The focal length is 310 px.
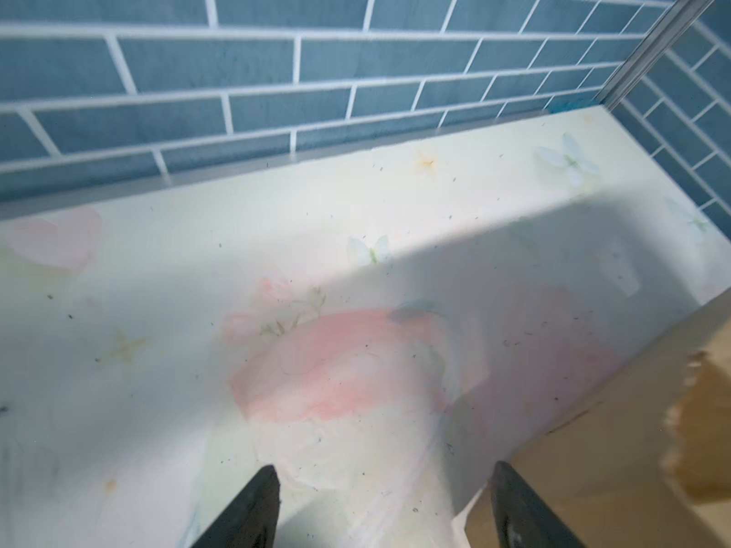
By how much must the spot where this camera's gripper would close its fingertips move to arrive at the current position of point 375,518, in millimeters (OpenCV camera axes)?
(3, 93, 102)

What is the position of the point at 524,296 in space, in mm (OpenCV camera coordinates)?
(167, 23, 312)

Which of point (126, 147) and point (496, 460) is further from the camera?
point (126, 147)

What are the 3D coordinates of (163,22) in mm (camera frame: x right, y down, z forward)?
(-131, -154, 224)

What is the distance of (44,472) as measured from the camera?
17.2cm

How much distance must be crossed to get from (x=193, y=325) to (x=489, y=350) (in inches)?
9.60

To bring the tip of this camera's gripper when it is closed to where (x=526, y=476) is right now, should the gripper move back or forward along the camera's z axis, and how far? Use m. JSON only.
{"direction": "forward", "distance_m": 0.079}

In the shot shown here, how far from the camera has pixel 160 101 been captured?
0.849 ft

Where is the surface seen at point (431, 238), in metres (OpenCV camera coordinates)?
(0.069, -0.033, 0.320)

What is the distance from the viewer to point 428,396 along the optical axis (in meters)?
0.239

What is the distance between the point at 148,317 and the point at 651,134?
0.836 m

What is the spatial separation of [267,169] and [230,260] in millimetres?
101

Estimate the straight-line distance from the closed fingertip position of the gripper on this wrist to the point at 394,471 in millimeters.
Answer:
140

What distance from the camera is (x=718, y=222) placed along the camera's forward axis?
0.527m

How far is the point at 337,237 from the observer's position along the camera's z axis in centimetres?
29.2

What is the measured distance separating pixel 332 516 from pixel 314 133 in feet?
1.098

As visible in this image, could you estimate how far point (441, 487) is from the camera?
20.9 centimetres

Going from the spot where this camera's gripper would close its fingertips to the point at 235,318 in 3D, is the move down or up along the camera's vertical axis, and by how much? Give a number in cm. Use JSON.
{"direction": "up", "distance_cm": 2.6}

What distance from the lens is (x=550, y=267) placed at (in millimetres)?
342

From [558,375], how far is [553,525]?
0.262 meters

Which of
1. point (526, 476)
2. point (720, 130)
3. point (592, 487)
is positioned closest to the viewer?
point (592, 487)

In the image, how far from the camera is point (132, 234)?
25.0cm

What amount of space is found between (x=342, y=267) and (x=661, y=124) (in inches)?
27.26

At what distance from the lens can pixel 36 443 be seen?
0.177 meters

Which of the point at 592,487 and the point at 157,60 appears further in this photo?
the point at 157,60

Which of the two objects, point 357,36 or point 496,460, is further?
point 357,36

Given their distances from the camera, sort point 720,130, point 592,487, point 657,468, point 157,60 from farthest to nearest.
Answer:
point 720,130 > point 157,60 > point 592,487 > point 657,468
